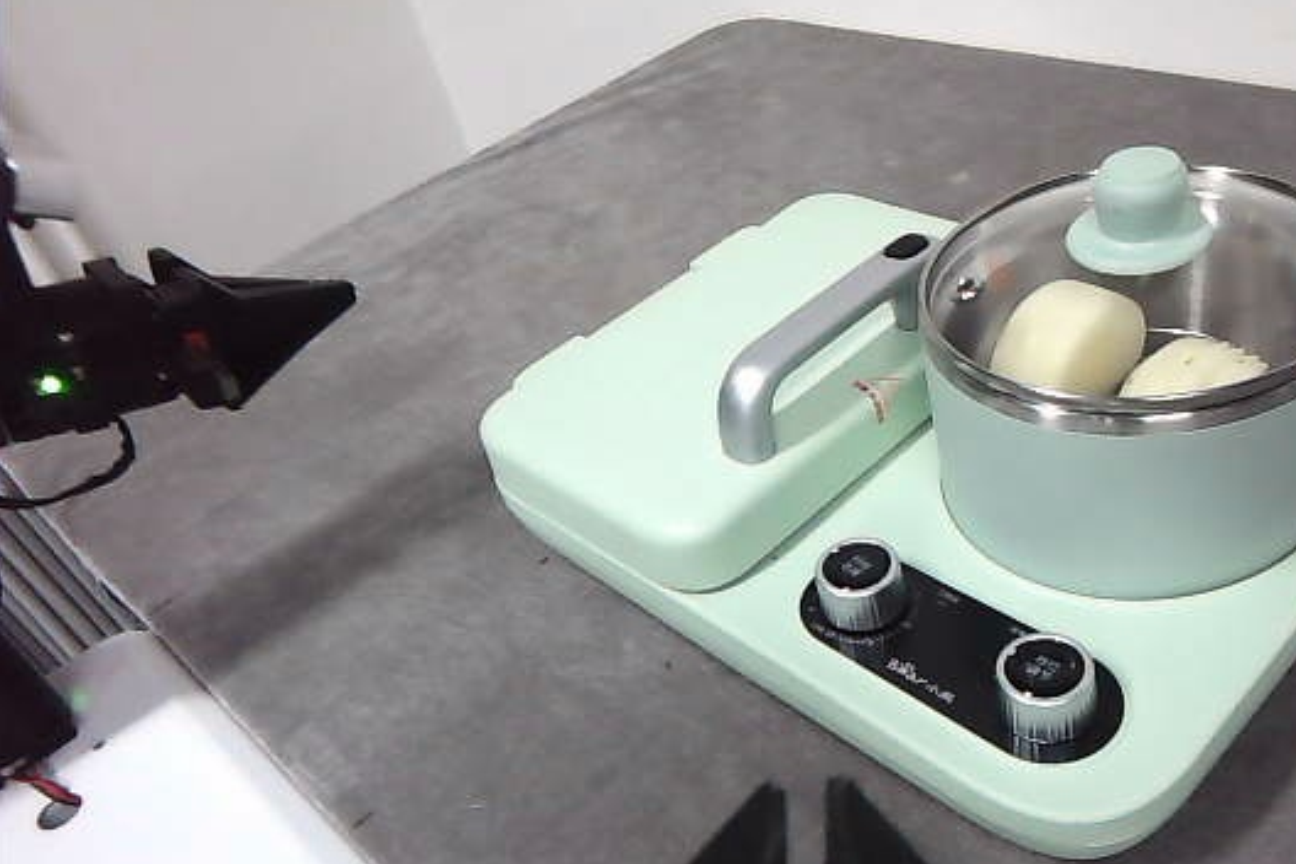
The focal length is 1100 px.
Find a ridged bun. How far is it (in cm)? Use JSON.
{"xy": [1194, 364], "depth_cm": 39.5}
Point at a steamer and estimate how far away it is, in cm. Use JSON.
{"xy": [1149, 472], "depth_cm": 36.8}
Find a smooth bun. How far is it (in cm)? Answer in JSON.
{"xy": [1071, 335], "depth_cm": 42.9}
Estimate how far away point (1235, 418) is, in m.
0.354
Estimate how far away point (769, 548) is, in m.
0.460
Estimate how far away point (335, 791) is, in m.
0.485
